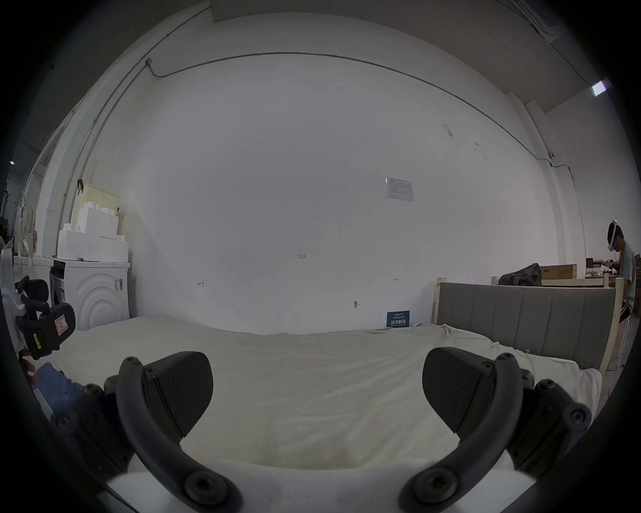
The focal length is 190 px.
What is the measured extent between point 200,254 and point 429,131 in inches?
84.53

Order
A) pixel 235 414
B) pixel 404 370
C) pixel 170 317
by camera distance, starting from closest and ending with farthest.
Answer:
pixel 235 414
pixel 404 370
pixel 170 317

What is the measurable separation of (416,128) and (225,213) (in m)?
1.738

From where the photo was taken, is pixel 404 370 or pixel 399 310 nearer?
pixel 404 370

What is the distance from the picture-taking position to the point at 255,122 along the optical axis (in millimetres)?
1144

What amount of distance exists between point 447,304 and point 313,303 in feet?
2.819

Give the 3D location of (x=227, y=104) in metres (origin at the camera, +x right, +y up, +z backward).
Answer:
(-0.786, 1.284, -1.124)

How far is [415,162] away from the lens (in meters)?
1.283

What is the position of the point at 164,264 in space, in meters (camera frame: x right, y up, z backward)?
(-1.073, -0.050, -1.017)

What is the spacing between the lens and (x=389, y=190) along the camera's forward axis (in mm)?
1234

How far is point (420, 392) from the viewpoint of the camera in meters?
0.431

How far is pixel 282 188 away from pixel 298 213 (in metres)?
0.197

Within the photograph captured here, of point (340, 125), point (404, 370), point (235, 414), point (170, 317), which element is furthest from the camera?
point (340, 125)

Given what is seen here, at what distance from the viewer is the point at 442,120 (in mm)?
1382

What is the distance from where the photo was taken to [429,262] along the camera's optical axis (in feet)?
4.064

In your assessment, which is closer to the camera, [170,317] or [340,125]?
[170,317]

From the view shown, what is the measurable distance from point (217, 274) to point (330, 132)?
4.095ft

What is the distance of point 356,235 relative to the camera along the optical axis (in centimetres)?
118.1

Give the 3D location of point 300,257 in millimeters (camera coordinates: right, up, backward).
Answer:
(-118, -2, -1130)

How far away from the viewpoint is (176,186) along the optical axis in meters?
1.053

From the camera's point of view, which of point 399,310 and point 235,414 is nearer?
point 235,414

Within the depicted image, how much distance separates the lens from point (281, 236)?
1.124 metres

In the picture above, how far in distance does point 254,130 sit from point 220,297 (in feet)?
3.895
